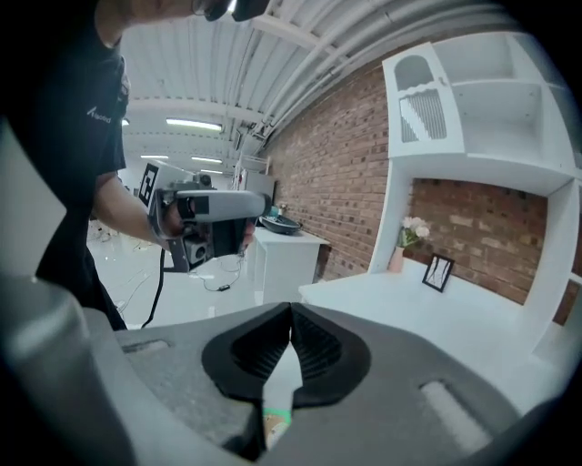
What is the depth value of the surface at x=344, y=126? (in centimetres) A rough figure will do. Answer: That's 112 centimetres.
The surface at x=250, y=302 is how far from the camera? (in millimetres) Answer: Estimated at 1305 millimetres.
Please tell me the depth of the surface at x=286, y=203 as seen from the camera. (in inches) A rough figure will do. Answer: It's about 84 inches away.
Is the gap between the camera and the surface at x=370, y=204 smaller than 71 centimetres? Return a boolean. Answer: False
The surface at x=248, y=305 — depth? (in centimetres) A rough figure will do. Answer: Looks like 126 centimetres.
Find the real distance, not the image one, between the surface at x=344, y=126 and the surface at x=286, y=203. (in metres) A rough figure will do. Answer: My estimate is 1.32 metres.
